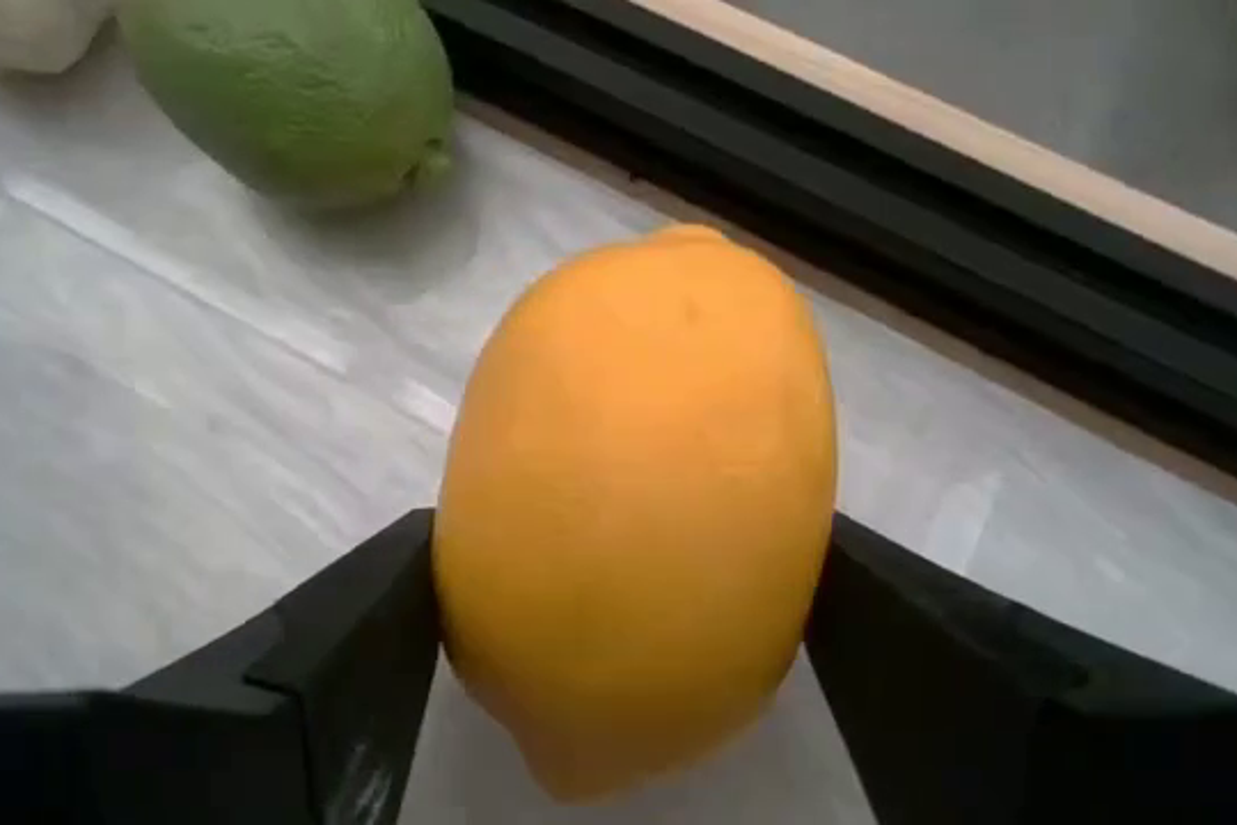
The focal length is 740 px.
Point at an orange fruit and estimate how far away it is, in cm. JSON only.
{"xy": [635, 491], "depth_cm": 8.2}
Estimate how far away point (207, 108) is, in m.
0.13
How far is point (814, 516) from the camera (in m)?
0.09
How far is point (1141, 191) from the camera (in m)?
0.14
